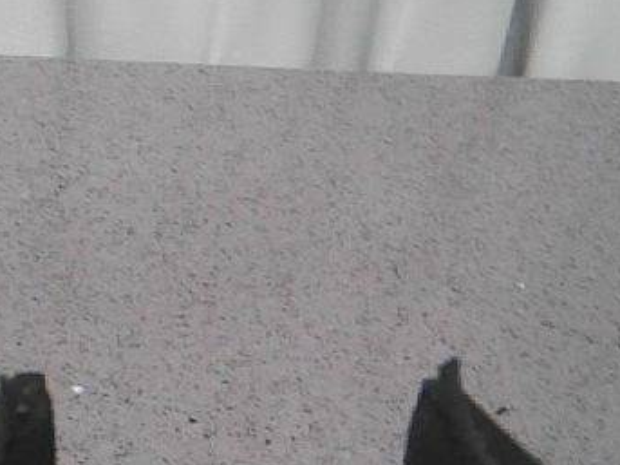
Q1. Depth of the point at (570, 160) minus depth of the point at (143, 152)?
A1. 2.9 inches

Q2. Depth of the point at (590, 69) minus depth of the point at (552, 312)?
A2. 7.3 inches

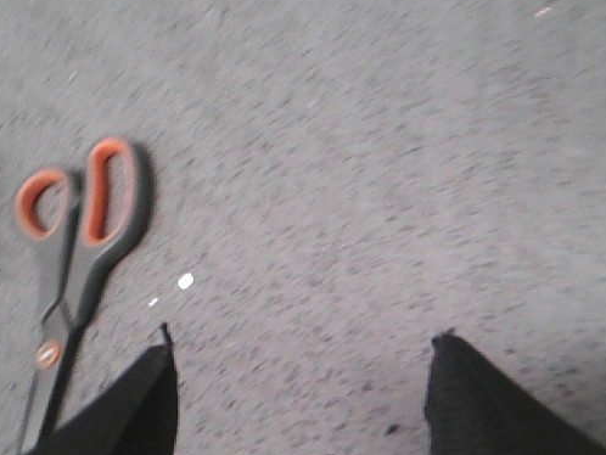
Q3. Depth of the point at (35, 284) minus depth of the point at (411, 302)?
A3. 2.4 inches

